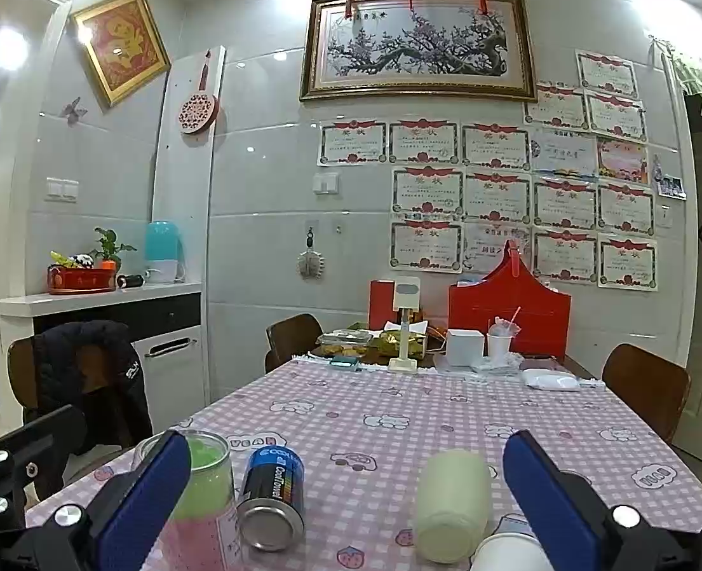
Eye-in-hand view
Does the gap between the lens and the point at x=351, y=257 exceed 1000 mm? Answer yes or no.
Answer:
yes
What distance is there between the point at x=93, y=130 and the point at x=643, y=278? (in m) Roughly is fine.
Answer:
2.34 m
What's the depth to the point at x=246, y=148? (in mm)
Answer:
1648 mm
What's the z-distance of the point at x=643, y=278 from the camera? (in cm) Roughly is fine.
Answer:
124 cm
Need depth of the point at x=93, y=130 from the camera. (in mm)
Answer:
1334 mm
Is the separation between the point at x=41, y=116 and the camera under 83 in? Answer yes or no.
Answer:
yes
